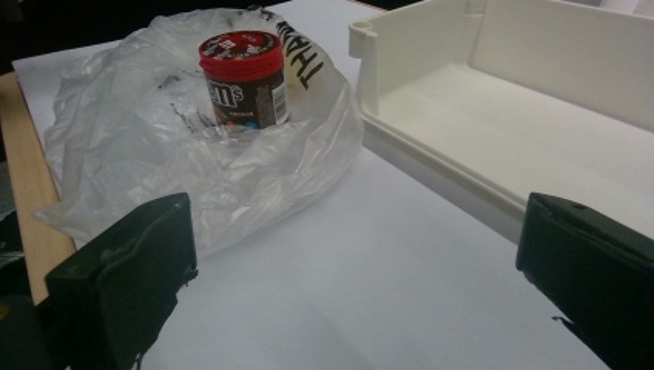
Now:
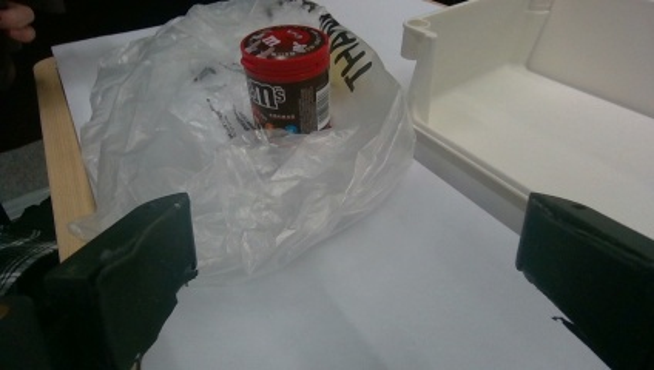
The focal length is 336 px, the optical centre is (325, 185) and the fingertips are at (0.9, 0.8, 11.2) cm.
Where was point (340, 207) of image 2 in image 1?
[291, 186]
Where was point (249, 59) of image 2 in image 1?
[206, 61]
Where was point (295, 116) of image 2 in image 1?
[253, 113]
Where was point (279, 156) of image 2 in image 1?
[239, 149]
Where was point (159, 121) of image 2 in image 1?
[123, 120]
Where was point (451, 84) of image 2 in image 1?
[400, 81]
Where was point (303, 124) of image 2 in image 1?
[261, 120]
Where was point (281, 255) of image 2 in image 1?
[237, 229]
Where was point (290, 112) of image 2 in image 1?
[249, 109]
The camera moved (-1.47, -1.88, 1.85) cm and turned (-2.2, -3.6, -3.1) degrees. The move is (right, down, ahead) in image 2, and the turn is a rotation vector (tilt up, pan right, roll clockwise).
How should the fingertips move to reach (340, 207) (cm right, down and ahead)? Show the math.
In image 1: (291, 186)
Lens distortion: small
Corrected for the turn = (291, 186) rotated by (2.2, 3.6, 3.1) degrees = (313, 172)
Shift in y = 172 - 207 = -35 px
Pixels from centre = 172 - 185 = -13 px
Depth = (focal length · move down - pixels from centre · move ahead) / shift = (336 · (-1.88) - (-13) · 1.85) / (-35) = (-631.68 - (-24.05)) / (-35) = -607.63 / (-35) = 17.4 cm
Right of the camera = (x - centre x) · depth / focal length = (340 - 325) · 17.4 / 336 = 0.8 cm
Down from the camera = (y - centre y) · depth / focal length = (207 - 185) · 17.4 / 336 = 1.1 cm
Offset = (right, down, depth) - fingertips = (0.8, 1.1, 17.4) - (0.9, 0.8, 11.2) = (-0.1, 0.3, 6.2) cm
Between the fingers? no
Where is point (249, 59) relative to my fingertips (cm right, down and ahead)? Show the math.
In image 1: (206, 61)
Lens distortion: small
Corrected for the turn = (206, 61) rotated by (2.2, 3.6, 3.1) degrees = (235, 43)
Shift in y = 43 - 59 = -16 px
Pixels from centre = 43 - 185 = -142 px
Depth = (focal length · move down - pixels from centre · move ahead) / shift = (336 · (-1.88) - (-142) · 1.85) / (-16) = (-631.68 - (-262.7)) / (-16) = -368.98 / (-16) = 23.1 cm
Right of the camera = (x - centre x) · depth / focal length = (249 - 325) · 23.1 / 336 = -5.2 cm
Down from the camera = (y - centre y) · depth / focal length = (59 - 185) · 23.1 / 336 = -8.7 cm
Offset = (right, down, depth) - fingertips = (-5.2, -8.7, 23.1) - (0.9, 0.8, 11.2) = (-6.1, -9.5, 11.9) cm
Between the fingers? no
